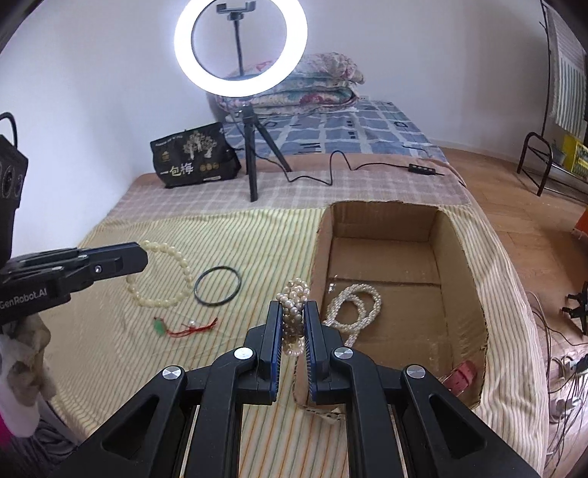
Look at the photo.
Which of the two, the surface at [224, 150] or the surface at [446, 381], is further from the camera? Looks like the surface at [224, 150].
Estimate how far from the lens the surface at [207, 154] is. That's 52.3 cm.
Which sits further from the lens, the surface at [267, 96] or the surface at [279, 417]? The surface at [267, 96] is further.
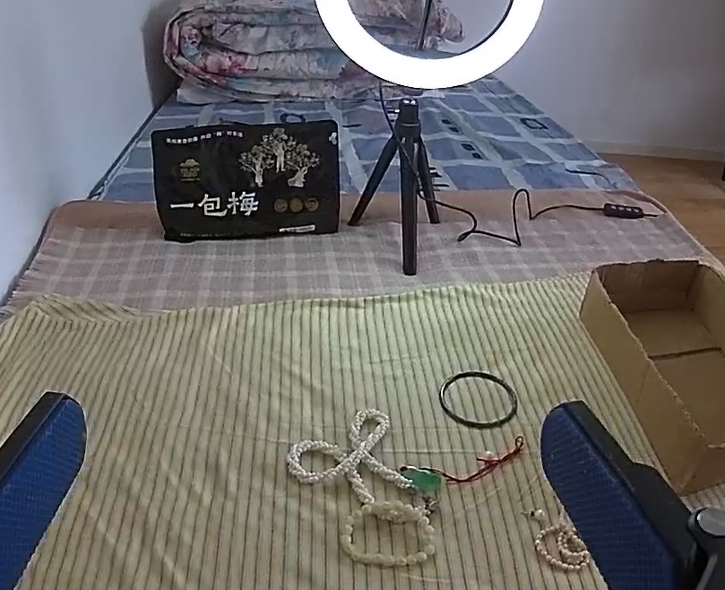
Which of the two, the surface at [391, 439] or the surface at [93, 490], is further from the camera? Looks like the surface at [391, 439].
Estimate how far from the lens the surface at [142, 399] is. That's 44.8 cm.
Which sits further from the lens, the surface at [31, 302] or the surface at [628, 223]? The surface at [628, 223] is further.
